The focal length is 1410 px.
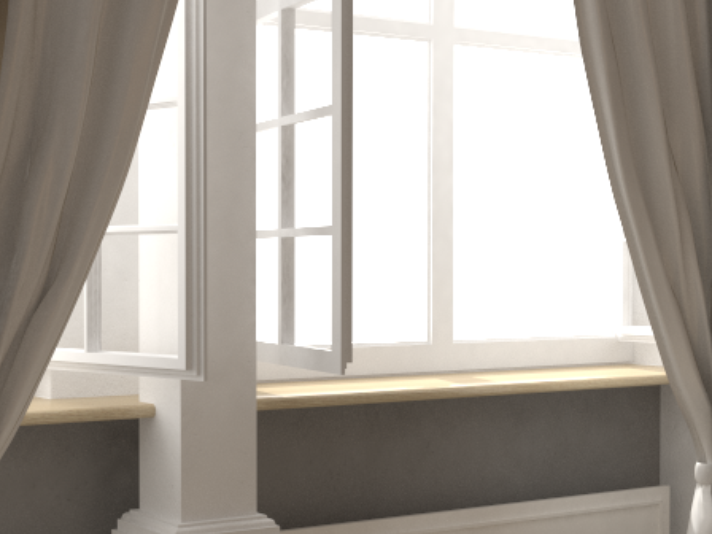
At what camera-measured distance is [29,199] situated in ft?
8.26

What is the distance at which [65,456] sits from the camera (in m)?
3.35

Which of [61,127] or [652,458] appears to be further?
[652,458]

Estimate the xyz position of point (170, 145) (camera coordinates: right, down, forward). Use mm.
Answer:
(-417, -273, 3154)

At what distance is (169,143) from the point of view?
3161 millimetres

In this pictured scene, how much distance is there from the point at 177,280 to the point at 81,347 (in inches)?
15.5

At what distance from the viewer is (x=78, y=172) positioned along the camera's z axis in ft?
8.67

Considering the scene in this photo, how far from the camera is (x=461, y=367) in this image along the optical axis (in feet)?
13.9

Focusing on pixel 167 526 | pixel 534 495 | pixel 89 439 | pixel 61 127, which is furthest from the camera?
pixel 534 495

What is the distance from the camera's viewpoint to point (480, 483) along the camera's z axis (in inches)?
162

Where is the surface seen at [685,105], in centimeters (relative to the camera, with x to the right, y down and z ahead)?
(80, -39, 354)

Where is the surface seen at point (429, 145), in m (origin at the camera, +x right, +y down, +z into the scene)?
(0.21, -0.35, 4.16)

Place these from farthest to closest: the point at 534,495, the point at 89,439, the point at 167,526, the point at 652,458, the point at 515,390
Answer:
the point at 652,458
the point at 534,495
the point at 515,390
the point at 89,439
the point at 167,526

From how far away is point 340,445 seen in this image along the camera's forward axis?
12.6 ft

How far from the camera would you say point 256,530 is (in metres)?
3.19

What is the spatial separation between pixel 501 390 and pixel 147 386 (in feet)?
3.47

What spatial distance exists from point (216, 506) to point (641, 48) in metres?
1.47

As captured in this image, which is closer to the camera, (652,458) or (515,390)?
(515,390)

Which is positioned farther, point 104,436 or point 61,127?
point 104,436

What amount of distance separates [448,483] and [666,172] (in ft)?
3.71

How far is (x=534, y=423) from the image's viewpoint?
425 centimetres

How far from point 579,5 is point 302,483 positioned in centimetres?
142

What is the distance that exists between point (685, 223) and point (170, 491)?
55.8 inches
